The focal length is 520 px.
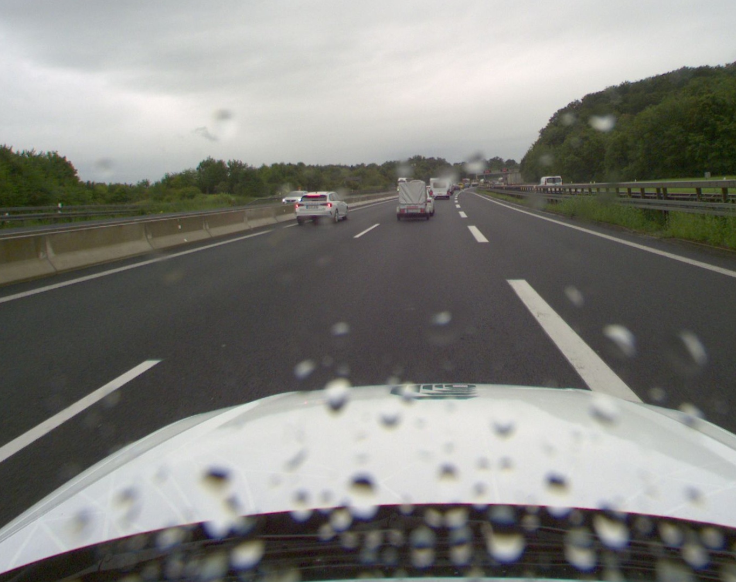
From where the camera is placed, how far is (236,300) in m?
7.77

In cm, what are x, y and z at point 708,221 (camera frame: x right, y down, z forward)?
(806, -154, 1147)

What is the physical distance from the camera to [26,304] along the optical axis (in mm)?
8197

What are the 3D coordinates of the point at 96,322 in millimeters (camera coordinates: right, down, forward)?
(-3212, 308, 6908)

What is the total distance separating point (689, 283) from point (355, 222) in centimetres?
1760

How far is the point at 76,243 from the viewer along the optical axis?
39.2 feet

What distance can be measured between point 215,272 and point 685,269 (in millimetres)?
8658

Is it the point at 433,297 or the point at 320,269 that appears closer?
the point at 433,297

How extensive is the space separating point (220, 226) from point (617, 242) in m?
13.1

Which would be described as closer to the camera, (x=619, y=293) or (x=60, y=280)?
(x=619, y=293)

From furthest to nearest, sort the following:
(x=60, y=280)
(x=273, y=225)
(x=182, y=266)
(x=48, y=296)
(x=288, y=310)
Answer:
(x=273, y=225), (x=182, y=266), (x=60, y=280), (x=48, y=296), (x=288, y=310)

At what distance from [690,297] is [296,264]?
7.28m

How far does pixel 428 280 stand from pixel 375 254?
3691 millimetres

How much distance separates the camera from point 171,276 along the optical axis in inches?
409

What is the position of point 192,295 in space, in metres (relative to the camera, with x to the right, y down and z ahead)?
(-2.52, 0.01, 8.21)

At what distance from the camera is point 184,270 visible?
11.1 meters

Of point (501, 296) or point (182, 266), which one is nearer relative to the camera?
point (501, 296)

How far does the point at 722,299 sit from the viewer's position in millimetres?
6450

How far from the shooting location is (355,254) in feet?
41.2

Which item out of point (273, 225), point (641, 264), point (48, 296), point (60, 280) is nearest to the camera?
point (48, 296)

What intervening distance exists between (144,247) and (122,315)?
7.46 meters

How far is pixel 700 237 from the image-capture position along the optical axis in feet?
38.4

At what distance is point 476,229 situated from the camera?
18266 millimetres
